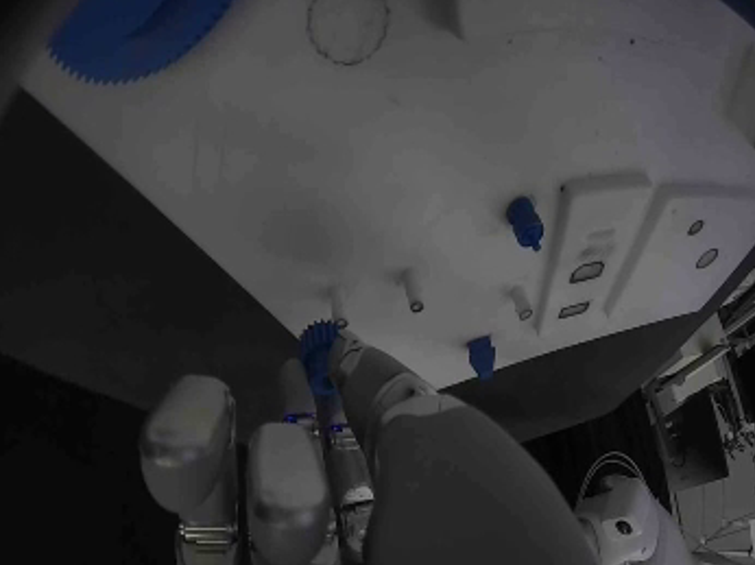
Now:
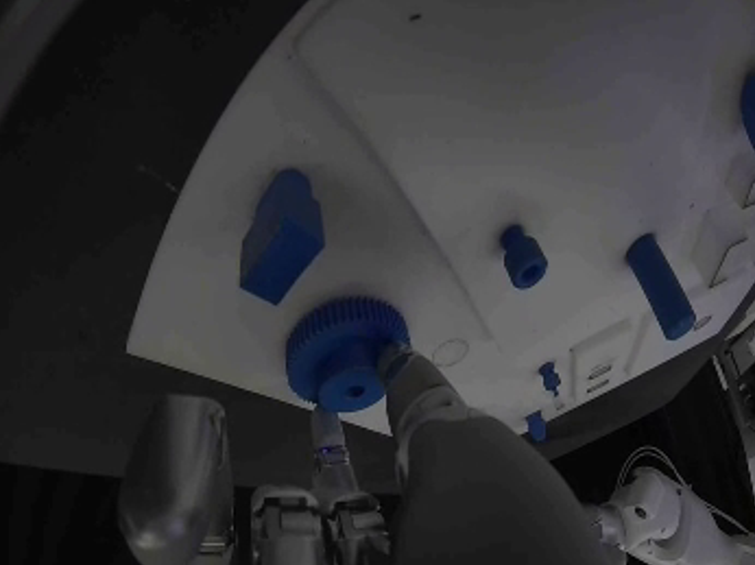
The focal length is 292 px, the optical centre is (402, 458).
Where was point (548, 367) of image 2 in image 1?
[524, 203]
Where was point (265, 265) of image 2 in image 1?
moved
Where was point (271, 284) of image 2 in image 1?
moved
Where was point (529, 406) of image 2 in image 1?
[475, 315]
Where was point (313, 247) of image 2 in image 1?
moved
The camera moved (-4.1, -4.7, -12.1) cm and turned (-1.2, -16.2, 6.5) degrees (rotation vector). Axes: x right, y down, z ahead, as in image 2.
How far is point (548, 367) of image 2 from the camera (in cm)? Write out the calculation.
Same point in image 1: (524, 203)
Lens distortion: too large to triangulate
Estimated depth ≈ 21.0 cm
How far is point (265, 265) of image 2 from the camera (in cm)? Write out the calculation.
Same point in image 1: it moved, so can't triangulate
Estimated depth ≈ 6.0 cm
